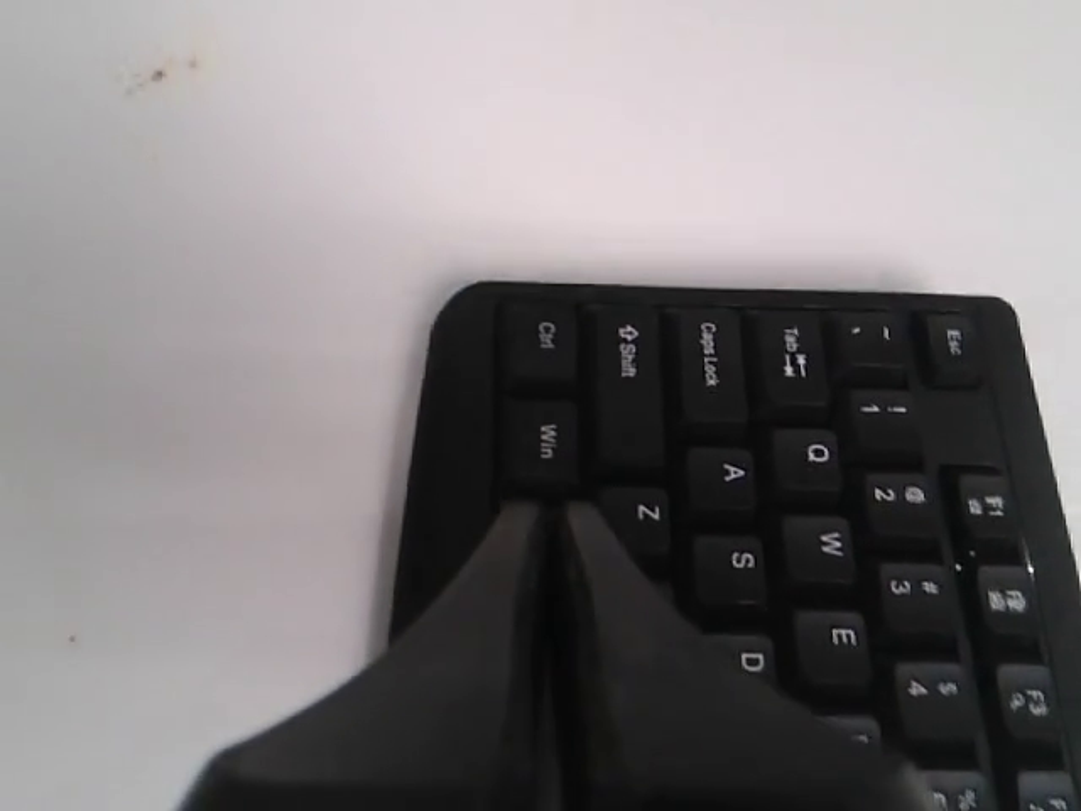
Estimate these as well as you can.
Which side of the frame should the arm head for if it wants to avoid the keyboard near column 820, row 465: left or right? Left
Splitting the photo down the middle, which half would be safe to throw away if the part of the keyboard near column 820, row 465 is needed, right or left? Left
